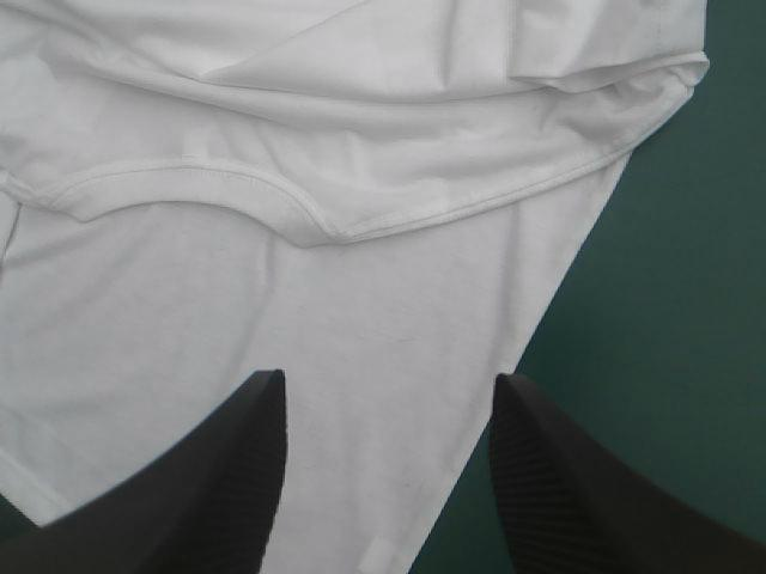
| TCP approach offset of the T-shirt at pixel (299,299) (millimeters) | 183 |
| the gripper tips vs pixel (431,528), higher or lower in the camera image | higher |
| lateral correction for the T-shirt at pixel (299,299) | left |
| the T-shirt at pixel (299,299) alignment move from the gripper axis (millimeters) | left 45 / down 58 |
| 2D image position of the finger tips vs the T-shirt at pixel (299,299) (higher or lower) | lower |
